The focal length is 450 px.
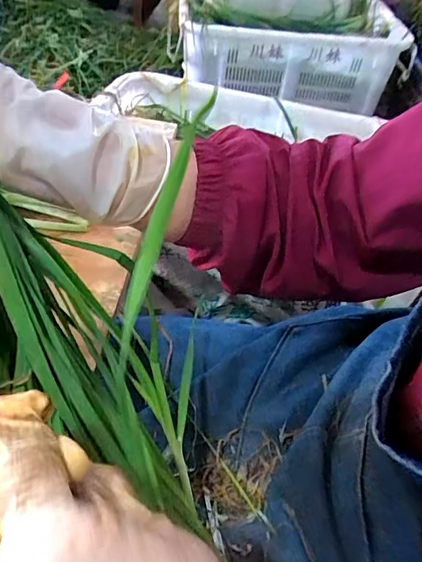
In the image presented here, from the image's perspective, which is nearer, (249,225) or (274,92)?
(249,225)

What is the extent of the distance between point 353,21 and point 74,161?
1484mm

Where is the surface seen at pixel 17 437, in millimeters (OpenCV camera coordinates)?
(-66, 53, 151)

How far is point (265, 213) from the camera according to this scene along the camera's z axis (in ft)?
0.98

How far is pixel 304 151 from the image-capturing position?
308 millimetres

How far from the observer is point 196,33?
46.46 inches

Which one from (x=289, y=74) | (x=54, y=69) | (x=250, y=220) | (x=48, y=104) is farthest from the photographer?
(x=54, y=69)

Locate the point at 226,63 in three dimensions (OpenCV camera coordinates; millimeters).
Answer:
(42, -594, 1262)

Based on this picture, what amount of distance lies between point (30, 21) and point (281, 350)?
5.279 feet

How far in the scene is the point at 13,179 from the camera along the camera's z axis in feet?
0.83

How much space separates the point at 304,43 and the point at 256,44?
0.13 metres

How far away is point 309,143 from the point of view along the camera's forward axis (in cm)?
31.1

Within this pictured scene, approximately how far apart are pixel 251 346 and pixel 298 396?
6.2 centimetres

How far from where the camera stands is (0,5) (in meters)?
1.47

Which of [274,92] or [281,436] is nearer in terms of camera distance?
[281,436]

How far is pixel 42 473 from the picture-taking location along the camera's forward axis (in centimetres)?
14.1

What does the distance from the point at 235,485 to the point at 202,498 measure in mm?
32

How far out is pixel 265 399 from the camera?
1.347ft

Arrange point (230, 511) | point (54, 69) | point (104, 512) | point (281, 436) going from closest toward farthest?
point (104, 512) → point (230, 511) → point (281, 436) → point (54, 69)

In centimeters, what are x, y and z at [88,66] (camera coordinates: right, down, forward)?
(-41.5, -72.7, 155.3)

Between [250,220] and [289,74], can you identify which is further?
[289,74]

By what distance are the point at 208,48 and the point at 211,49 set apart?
0.63 inches

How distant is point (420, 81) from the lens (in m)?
1.39
